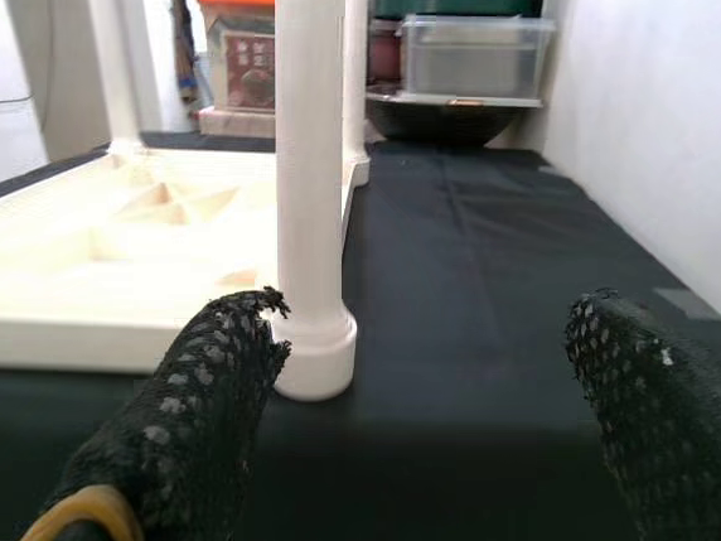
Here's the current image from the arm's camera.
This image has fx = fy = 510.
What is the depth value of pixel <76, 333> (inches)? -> 11.5 inches.
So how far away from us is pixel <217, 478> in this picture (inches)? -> I'd estimate 2.6 inches.
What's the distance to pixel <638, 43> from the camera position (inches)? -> Somewhere near 26.4 inches.
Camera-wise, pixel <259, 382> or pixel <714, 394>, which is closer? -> Pixel <714, 394> is nearer the lens.
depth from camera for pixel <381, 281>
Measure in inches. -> It's about 18.5 inches away.
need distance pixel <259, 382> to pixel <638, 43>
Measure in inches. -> I'd say 30.3 inches.
